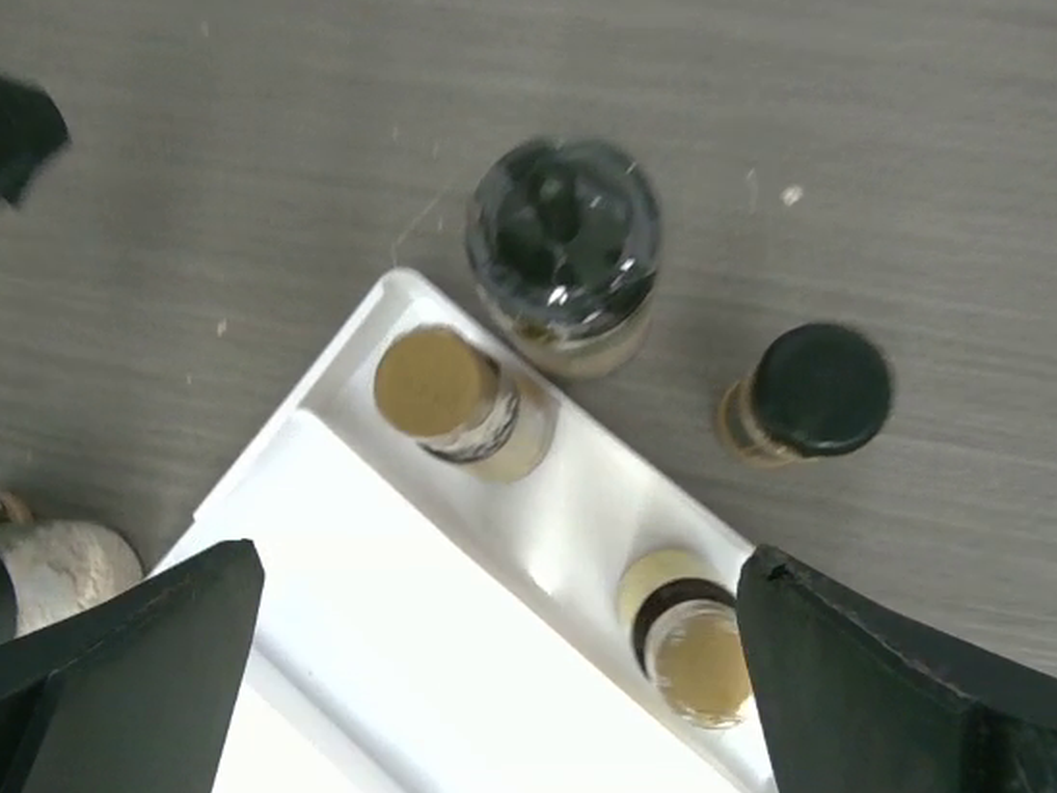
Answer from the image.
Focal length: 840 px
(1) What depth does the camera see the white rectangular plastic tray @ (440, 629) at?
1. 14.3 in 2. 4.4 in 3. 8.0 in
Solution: 1. 14.3 in
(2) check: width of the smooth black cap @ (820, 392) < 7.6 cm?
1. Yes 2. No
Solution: 1. Yes
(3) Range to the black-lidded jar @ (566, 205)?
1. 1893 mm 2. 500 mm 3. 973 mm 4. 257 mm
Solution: 4. 257 mm
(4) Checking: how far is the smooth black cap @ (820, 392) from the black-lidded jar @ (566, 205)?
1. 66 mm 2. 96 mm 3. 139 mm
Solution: 2. 96 mm
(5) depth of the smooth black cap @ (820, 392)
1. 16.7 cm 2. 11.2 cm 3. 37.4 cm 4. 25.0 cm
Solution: 4. 25.0 cm
